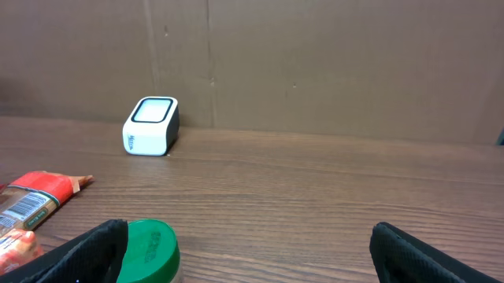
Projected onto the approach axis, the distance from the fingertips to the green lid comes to 7.0cm.
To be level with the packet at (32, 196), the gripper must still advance 21.2cm.
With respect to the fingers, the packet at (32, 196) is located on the left.
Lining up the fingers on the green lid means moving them 7.7cm to the left and 9.7cm down.
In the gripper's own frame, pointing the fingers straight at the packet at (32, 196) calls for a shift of 30.2cm to the left and 14.5cm down.
